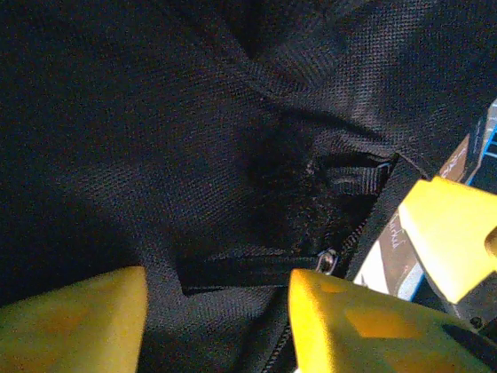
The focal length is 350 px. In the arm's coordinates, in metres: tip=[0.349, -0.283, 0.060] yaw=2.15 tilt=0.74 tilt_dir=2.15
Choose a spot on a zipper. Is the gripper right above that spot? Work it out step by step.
Zipper: pixel (248, 265)
Spot straight below the gripper: (208, 278)
Gap right in the image: about 0.012 m
Gap up in the image: about 0.000 m
Image right, in the arm's axes = (cos(yaw), sin(yaw)) = (cos(2.15), sin(2.15)) = (-0.547, 0.837)
Image up, in the arm's axes = (-sin(yaw), cos(yaw)) = (-0.837, -0.547)
Move = gap right * image right + gap up * image up = 0.012 * (-0.547, 0.837) + 0.000 * (-0.837, -0.547) = (-0.007, 0.010) m
New position = tip + move = (0.349, -0.283) + (-0.007, 0.010) = (0.342, -0.273) m
Length of the move = sqrt((-0.007)^2 + 0.010^2) = 0.012 m
Lined up (within 0.02 m)? 0.012 < 0.02, so yes
